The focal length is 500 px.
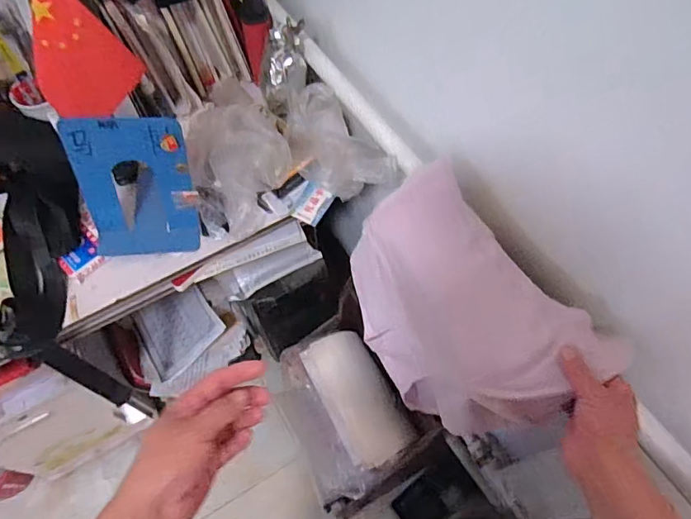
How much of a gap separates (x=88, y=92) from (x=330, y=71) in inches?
15.07

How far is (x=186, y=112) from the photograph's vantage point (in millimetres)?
980

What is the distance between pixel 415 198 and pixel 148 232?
46.2 cm

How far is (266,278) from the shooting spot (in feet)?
3.321

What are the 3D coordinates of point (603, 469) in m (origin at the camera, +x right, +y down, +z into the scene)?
(0.234, 0.191, 0.452)

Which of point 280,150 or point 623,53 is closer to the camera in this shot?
point 623,53

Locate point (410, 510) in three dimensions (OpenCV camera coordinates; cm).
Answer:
(16.3, 62.5, 124.7)

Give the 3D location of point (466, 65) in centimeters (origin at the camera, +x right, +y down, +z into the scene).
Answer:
(20.2, -32.4, 83.4)

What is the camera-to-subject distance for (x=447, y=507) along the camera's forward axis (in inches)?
50.08

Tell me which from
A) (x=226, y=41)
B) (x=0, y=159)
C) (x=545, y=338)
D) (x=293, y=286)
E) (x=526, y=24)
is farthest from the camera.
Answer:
(x=293, y=286)

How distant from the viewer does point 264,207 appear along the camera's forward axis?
87.4cm

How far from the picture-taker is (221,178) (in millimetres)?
829

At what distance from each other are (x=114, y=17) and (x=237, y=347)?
80.7cm

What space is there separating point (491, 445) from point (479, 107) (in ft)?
2.340

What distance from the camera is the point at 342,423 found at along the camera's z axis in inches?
33.21

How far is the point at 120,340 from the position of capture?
1.304 metres

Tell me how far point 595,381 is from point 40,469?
1310 millimetres

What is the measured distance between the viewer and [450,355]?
1.973ft

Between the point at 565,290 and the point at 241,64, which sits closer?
the point at 565,290

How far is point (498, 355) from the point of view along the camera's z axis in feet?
1.859

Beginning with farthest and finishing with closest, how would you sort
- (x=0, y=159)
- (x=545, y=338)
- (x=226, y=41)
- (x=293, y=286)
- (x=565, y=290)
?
1. (x=293, y=286)
2. (x=226, y=41)
3. (x=0, y=159)
4. (x=565, y=290)
5. (x=545, y=338)

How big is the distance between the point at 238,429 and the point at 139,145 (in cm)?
46.5

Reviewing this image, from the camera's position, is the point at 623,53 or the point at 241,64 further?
the point at 241,64
